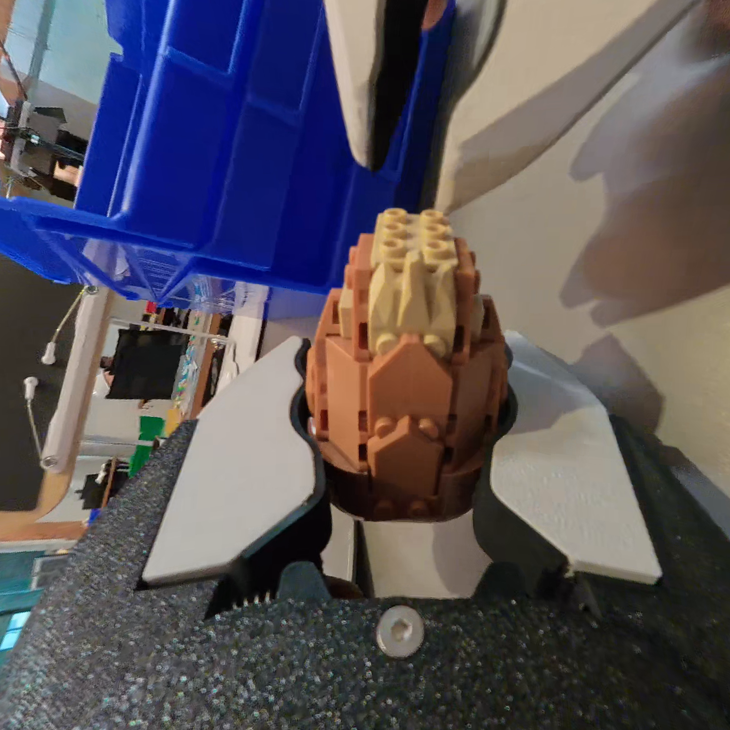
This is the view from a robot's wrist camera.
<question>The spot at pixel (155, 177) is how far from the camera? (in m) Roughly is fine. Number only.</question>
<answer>0.15</answer>
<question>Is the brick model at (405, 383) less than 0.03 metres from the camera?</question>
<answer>no</answer>
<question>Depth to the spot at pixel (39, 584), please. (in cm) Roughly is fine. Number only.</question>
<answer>330</answer>
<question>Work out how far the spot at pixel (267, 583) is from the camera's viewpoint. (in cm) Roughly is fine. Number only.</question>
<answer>7</answer>
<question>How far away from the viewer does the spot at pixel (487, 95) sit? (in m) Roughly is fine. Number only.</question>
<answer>0.07</answer>
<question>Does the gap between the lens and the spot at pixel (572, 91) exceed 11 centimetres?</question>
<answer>no</answer>
